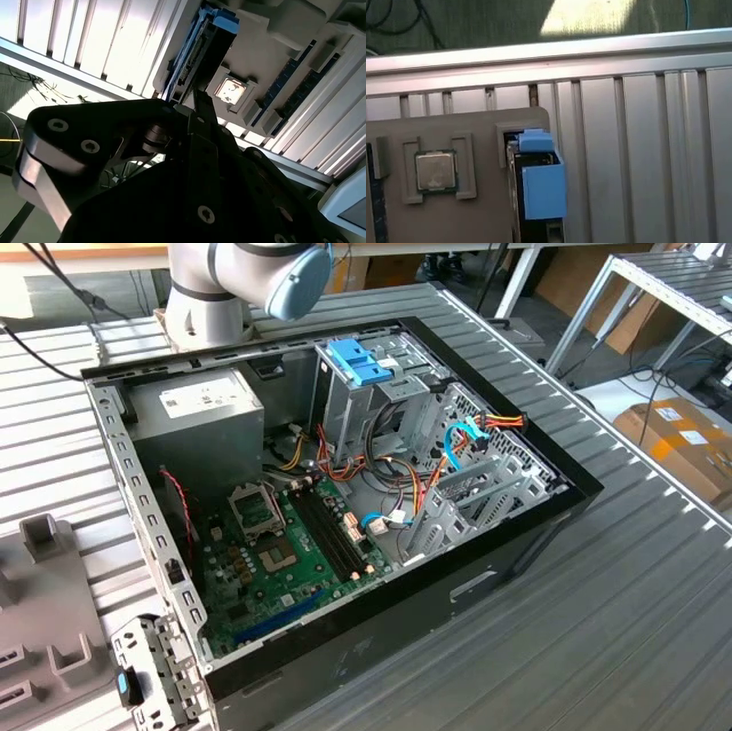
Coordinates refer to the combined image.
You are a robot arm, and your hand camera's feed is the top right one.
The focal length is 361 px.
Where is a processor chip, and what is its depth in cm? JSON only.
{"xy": [436, 171], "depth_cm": 31.2}
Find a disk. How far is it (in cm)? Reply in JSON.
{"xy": [543, 189], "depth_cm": 17.4}
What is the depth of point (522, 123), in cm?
31.5
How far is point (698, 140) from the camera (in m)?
0.34
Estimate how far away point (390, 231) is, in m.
0.33
